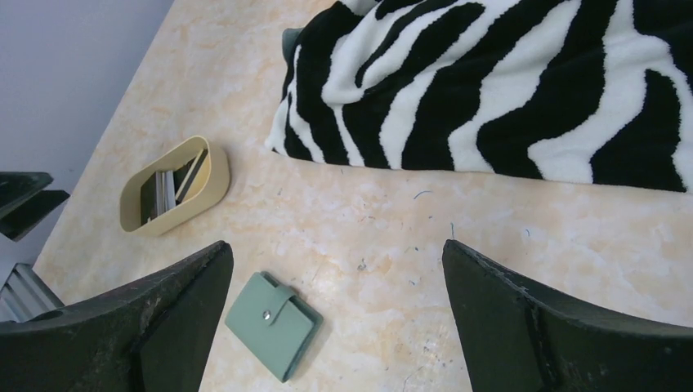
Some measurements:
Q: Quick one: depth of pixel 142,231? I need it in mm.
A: 516mm
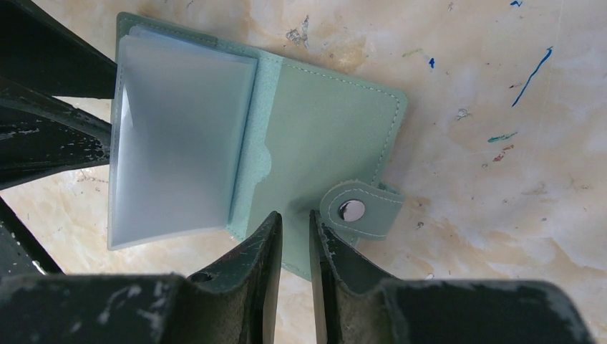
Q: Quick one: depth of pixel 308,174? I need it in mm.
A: 150mm
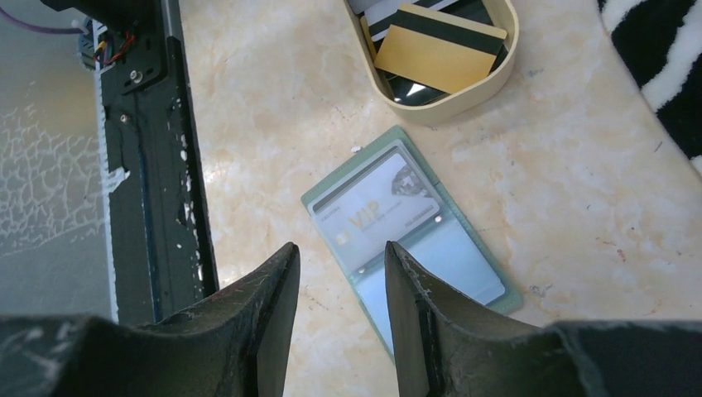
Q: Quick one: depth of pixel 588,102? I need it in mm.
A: 242mm
